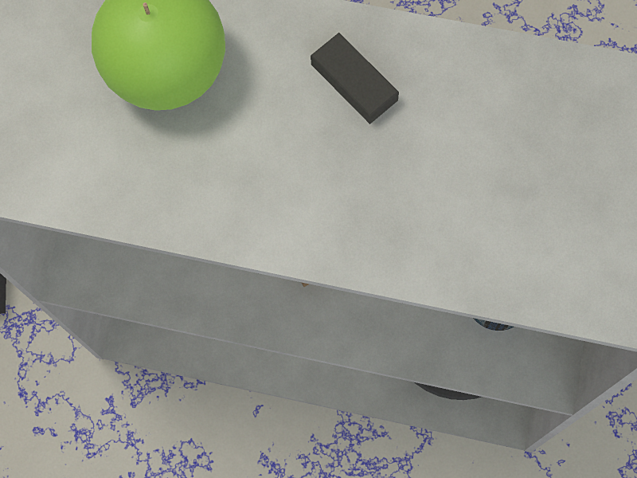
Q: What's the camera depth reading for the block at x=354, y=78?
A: around 69.9 cm
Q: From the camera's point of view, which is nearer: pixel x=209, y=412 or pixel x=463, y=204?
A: pixel x=463, y=204
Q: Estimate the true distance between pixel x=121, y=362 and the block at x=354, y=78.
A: around 59.2 cm
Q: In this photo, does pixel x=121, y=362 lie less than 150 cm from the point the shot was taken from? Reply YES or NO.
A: YES
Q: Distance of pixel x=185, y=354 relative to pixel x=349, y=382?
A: around 18.1 cm
